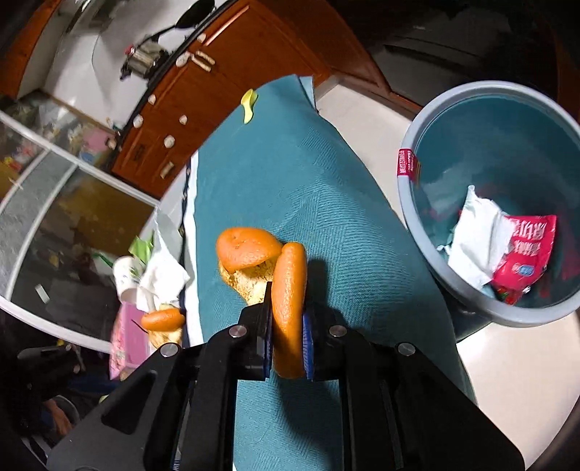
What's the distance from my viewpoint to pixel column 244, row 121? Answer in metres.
0.314 metres.
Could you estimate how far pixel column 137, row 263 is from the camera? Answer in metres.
0.381 metres.
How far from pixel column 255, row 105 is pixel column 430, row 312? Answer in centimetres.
36.2 centimetres.
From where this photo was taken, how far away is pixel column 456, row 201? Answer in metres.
0.275 metres.
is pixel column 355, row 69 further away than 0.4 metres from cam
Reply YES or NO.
YES.
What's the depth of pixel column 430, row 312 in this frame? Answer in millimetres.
93 millimetres.
